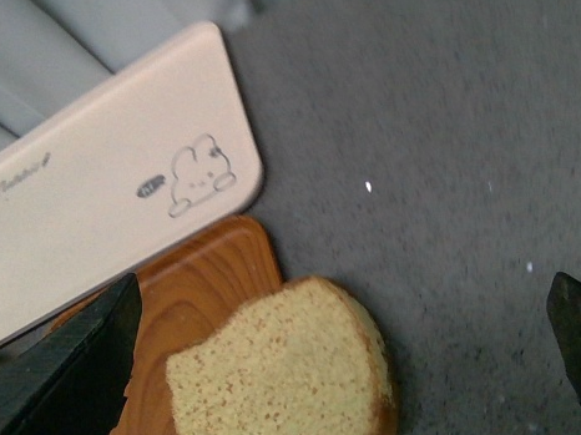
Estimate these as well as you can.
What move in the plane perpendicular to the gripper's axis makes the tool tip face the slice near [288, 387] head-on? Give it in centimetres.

left 1.1 centimeters; down 16.8 centimeters

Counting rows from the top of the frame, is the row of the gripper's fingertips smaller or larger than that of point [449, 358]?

smaller

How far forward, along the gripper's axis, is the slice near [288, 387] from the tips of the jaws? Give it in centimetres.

10.1 centimeters

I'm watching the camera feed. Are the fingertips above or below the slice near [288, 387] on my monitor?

above

